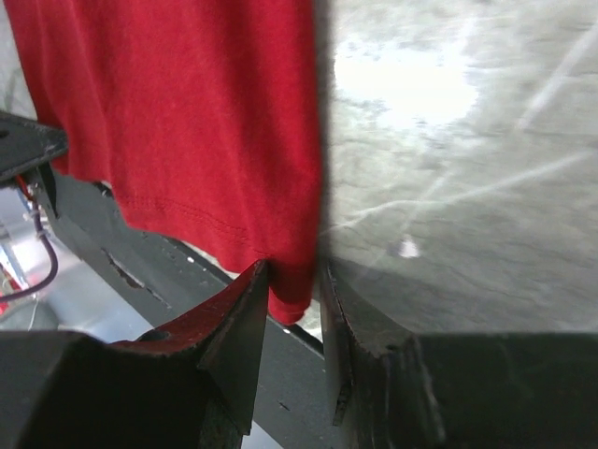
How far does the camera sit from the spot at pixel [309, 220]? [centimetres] 14.0 centimeters
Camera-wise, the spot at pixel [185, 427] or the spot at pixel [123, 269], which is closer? the spot at pixel [185, 427]
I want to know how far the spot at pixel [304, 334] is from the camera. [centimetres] 18.3 centimeters
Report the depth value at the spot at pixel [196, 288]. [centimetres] 23.6 centimeters
